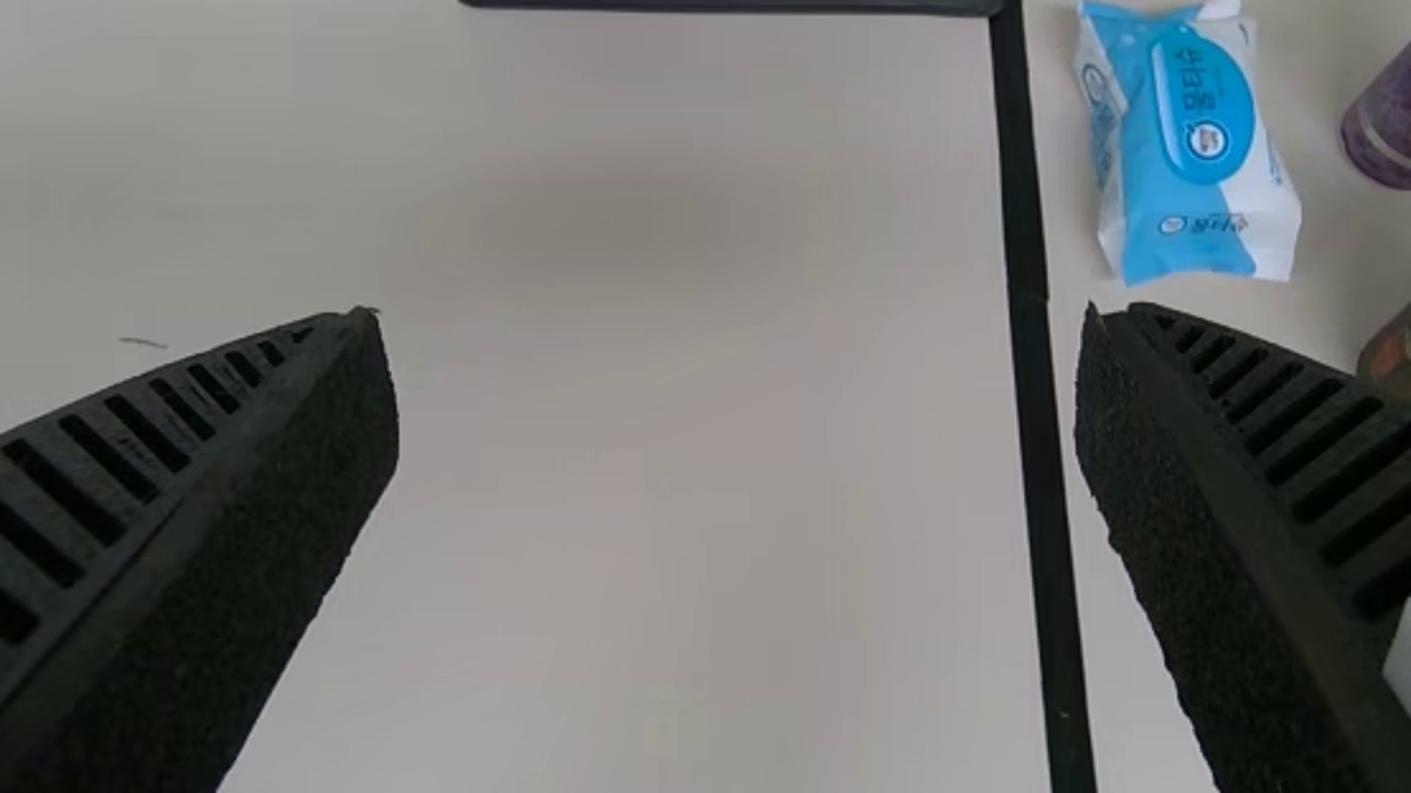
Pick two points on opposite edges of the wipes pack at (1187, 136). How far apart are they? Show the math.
Physical span ≈ 12.5 cm
Endpoints: (1171, 14), (1206, 271)
Span in pixels = sqrt((1206 - 1171)^2 + (271 - 14)^2) = 259 px
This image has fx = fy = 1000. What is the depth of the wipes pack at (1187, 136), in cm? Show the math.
Distance = focal length * physical span / span in pixels = 1000 * 12.5 / 259 = 48.3 cm
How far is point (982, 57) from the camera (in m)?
0.53
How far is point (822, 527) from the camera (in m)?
0.43
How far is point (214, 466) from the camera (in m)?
0.08
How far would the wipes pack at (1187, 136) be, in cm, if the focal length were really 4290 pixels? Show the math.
Distance = focal length * physical span / span in pixels = 4290 * 12.5 / 259 = 207.0 cm
